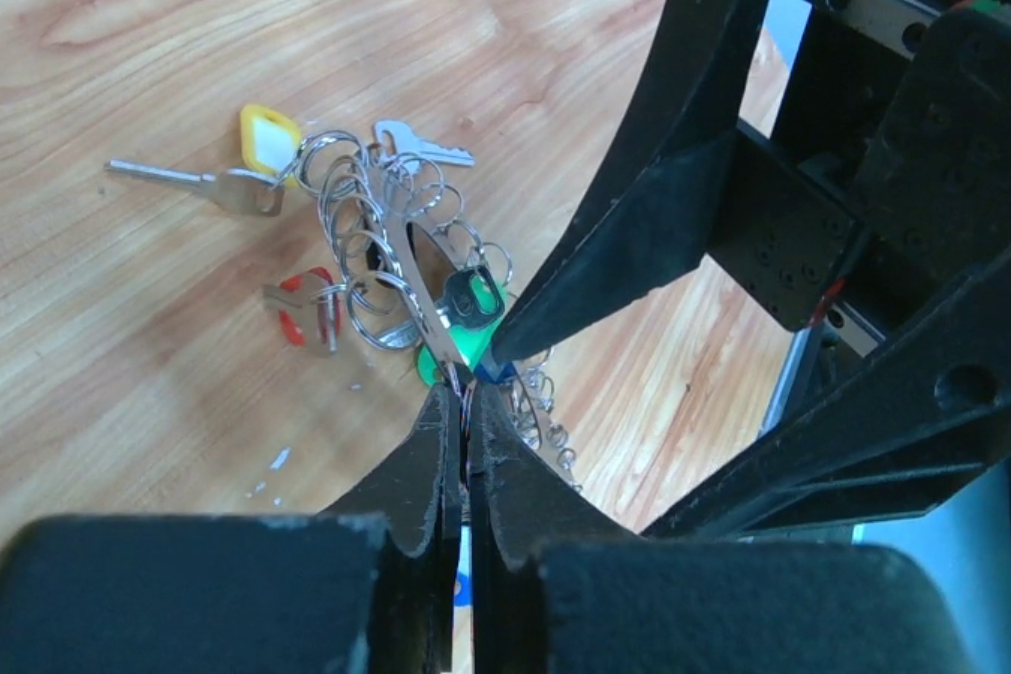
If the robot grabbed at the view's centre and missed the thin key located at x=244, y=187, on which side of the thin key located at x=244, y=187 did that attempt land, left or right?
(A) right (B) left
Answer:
A
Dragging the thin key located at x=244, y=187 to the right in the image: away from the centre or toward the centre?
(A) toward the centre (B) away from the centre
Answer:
A
